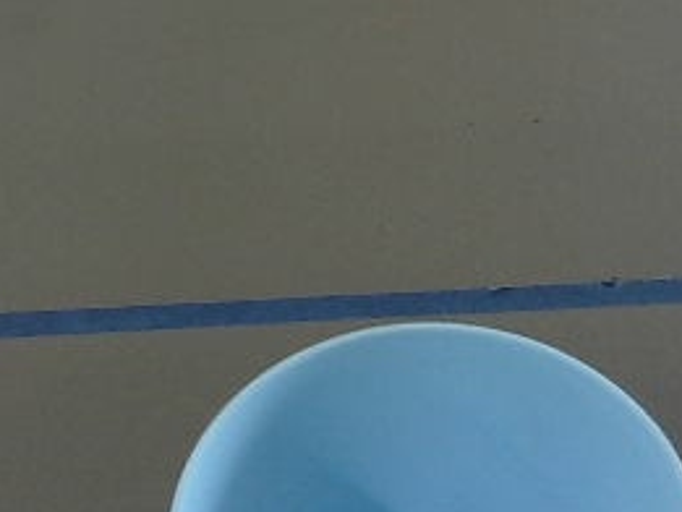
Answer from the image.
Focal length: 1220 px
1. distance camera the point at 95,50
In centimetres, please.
Depth: 44.4 centimetres.
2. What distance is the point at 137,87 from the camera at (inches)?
Maybe 16.7 inches.
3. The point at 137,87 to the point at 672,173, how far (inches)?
About 7.3 inches.
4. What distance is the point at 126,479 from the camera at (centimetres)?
Approximately 29.9 centimetres.
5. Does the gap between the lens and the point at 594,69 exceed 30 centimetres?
Yes.
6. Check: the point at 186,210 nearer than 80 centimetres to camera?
Yes.
